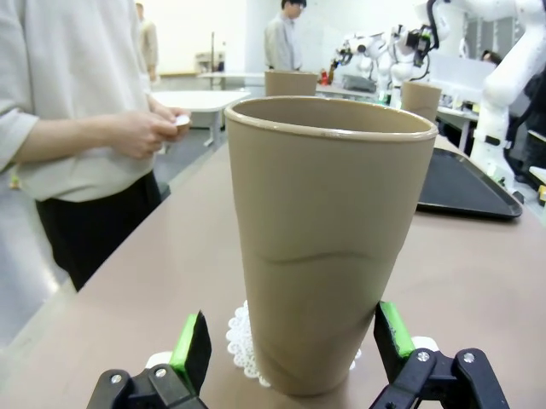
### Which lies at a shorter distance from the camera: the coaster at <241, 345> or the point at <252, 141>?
point at <252, 141>

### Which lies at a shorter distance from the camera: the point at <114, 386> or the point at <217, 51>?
point at <114, 386>

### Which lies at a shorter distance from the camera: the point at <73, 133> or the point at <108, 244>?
point at <73, 133>

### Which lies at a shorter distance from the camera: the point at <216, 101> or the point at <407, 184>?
point at <407, 184>

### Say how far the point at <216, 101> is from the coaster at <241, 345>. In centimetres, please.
123.9

